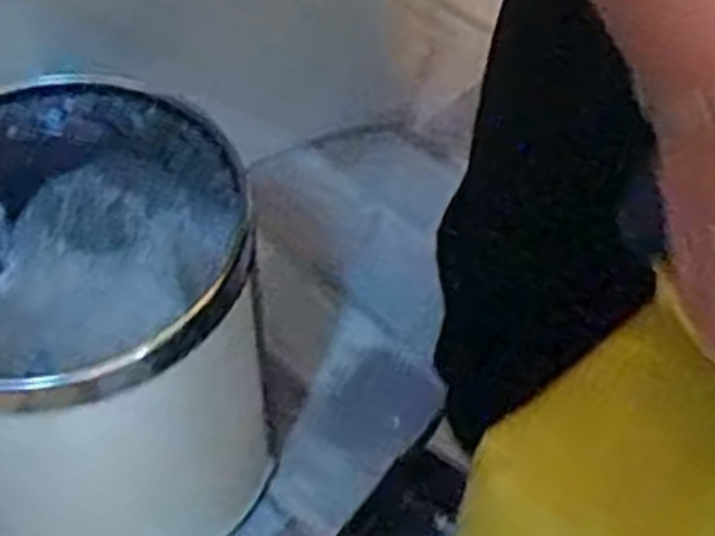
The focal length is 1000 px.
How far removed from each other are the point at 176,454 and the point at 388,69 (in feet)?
1.477

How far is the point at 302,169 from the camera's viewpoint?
935mm

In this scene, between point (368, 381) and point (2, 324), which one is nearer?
point (2, 324)

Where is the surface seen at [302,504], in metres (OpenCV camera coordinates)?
(-0.041, 0.174, 0.736)

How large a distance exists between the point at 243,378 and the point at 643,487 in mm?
379

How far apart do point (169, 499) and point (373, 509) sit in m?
0.149

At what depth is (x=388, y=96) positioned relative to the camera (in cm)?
100.0

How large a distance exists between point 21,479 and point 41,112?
0.289m

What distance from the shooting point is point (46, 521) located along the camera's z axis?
28.32 inches

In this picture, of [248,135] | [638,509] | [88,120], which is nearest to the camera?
[638,509]

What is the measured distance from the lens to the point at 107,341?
564 mm

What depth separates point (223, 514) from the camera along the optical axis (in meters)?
0.717

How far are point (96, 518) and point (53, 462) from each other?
0.193 feet

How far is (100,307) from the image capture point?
0.567 metres

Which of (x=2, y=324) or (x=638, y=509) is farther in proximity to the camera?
(x=2, y=324)

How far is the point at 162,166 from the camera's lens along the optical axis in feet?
1.988

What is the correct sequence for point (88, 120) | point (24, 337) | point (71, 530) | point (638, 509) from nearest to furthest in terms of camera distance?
point (638, 509)
point (24, 337)
point (88, 120)
point (71, 530)

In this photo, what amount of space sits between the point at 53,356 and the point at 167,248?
92 millimetres

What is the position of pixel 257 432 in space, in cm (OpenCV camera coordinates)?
(-7.5, 12.2, 74.4)

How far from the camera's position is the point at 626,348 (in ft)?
1.574

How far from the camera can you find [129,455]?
2.448 feet

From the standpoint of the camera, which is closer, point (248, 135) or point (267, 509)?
point (267, 509)

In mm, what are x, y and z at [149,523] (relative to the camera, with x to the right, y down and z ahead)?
(-150, 183, 716)
